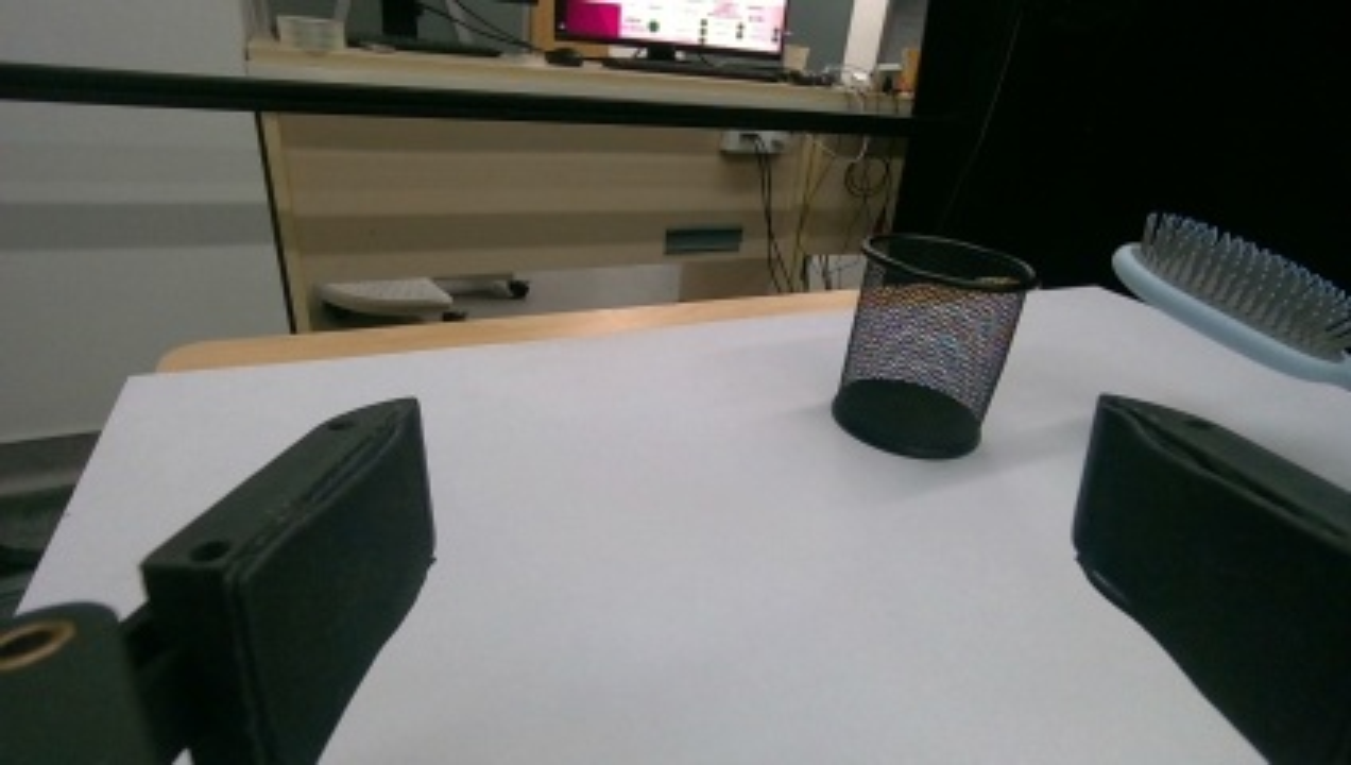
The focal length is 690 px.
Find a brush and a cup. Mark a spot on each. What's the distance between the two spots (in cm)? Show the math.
Brush: at (1241, 294), depth ~ 34.7 cm
Cup: at (944, 288), depth ~ 32.3 cm
Gap across the image ~ 16.0 cm
Depth gap = 34.7 - 32.3 = 2.4 cm
Total distance = sqrt(gap across the image**2 + depth gap**2) = sqrt(16.0**2 + 2.4**2) = 16.2 cm
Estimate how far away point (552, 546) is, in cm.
27.6
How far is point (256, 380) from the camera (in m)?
0.374
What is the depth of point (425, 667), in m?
0.217
